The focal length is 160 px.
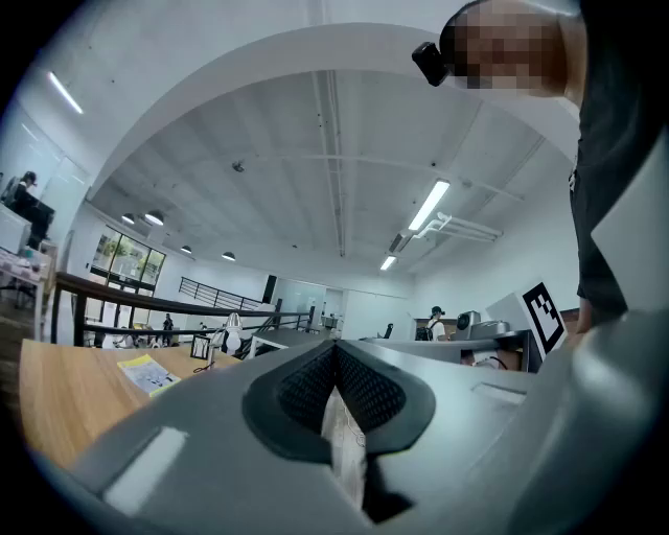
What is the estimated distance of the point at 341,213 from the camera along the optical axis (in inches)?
142.60

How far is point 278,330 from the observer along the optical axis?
8.471ft

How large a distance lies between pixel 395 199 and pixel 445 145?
1400mm

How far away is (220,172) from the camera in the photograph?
2.962 meters

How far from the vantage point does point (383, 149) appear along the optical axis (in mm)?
2043

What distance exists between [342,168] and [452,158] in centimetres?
176.6

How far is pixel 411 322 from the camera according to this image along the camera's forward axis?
5.616 meters

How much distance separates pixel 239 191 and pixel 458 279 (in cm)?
621.3

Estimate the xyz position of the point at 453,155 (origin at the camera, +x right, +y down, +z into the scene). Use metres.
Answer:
(1.766, -1.634, 1.735)

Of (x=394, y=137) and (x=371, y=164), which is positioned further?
(x=371, y=164)

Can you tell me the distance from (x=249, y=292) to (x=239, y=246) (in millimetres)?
2147

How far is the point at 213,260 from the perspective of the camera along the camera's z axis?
20.862 feet

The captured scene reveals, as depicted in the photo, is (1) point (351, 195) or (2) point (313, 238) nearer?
(1) point (351, 195)

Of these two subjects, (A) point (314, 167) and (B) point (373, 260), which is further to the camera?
(B) point (373, 260)

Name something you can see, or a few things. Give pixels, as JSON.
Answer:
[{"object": "lamp", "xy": [233, 332]}]

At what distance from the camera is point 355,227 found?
4.322m

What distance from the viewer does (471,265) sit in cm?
310.0

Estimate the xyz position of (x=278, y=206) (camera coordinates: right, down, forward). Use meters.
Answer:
(-1.543, -1.618, 4.091)
